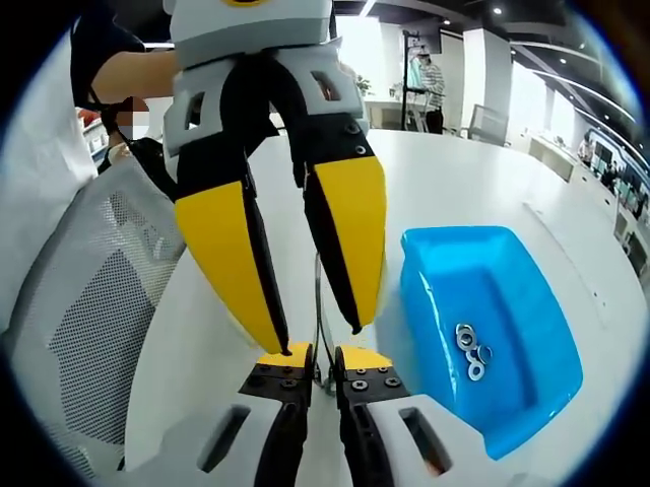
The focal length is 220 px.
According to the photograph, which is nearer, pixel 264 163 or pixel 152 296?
pixel 152 296

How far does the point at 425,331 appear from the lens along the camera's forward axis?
12.2cm

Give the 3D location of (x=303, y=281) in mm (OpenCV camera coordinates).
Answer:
(-21, 31, 194)

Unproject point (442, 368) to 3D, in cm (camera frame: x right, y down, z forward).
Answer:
(6.4, 6.7, 9.3)

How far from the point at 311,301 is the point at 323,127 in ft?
0.470

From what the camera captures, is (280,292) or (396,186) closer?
(280,292)

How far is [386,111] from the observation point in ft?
7.344

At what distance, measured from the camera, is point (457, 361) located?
0.398 feet

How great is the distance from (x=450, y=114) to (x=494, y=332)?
14.853ft

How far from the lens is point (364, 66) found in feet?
8.759

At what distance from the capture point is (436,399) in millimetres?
92

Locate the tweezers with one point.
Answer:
[317, 289]

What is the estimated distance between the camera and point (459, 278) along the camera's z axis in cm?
17.5

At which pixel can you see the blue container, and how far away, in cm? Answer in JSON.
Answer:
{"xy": [418, 294], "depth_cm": 13.2}

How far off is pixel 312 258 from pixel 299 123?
160 millimetres

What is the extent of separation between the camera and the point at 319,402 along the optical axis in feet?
0.379

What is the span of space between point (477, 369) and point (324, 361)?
0.117 metres

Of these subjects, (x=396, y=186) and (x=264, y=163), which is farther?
(x=264, y=163)

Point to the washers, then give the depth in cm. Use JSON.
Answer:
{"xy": [472, 357], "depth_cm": 11.9}

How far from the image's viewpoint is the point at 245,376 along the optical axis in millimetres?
129
